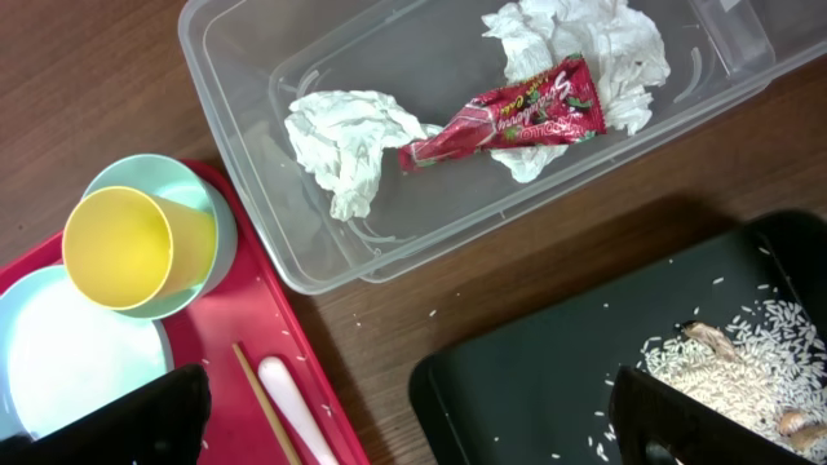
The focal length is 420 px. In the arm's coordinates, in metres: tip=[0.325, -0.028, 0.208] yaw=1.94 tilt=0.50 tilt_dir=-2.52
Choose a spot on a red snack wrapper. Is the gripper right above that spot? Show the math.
Red snack wrapper: at (540, 111)
Spot straight below the gripper: (450, 294)
Error right in the image ~ 0.060 m
Error up in the image ~ 0.123 m
Image right, in the arm's axes = (cos(yaw), sin(yaw)) = (cos(1.94), sin(1.94)) = (-0.361, 0.933)
Image up, in the arm's axes = (-sin(yaw), cos(yaw)) = (-0.933, -0.361)
Move = error right * image right + error up * image up = 0.060 * (-0.361, 0.933) + 0.123 * (-0.933, -0.361) = (-0.136, 0.012) m
New position = tip + move = (0.325, -0.028) + (-0.136, 0.012) = (0.189, -0.016) m
Length of the move = sqrt((-0.136)**2 + 0.012**2) = 0.137 m
Lined up (within 0.02 m)? 0.137 >= 0.02, so no
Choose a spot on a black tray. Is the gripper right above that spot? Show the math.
Black tray: at (509, 392)
Spot straight below the gripper: (450, 294)
Error right in the image ~ 0.043 m
Error up in the image ~ -0.068 m
Image right, in the arm's axes = (cos(yaw), sin(yaw)) = (cos(1.94), sin(1.94)) = (-0.361, 0.933)
Image up, in the arm's axes = (-sin(yaw), cos(yaw)) = (-0.933, -0.361)
Move = error right * image right + error up * image up = 0.043 * (-0.361, 0.933) + (-0.068) * (-0.933, -0.361) = (0.048, 0.065) m
New position = tip + move = (0.325, -0.028) + (0.048, 0.065) = (0.373, 0.037) m
Length of the move = sqrt(0.048**2 + 0.065**2) = 0.081 m
Lined up (within 0.02 m)? 0.081 >= 0.02, so no
